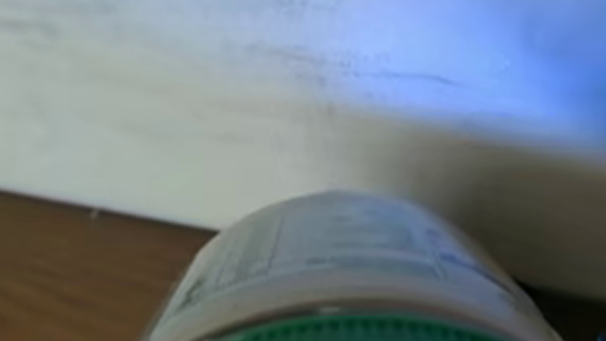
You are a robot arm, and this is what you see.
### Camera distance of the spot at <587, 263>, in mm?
around 275 mm

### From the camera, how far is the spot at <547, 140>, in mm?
around 217 mm

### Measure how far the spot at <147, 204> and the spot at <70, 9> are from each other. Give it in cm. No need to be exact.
around 14 cm

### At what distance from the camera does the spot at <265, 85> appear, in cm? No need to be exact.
around 23 cm

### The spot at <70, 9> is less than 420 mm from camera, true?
yes

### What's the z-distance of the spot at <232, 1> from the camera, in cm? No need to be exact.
around 20 cm

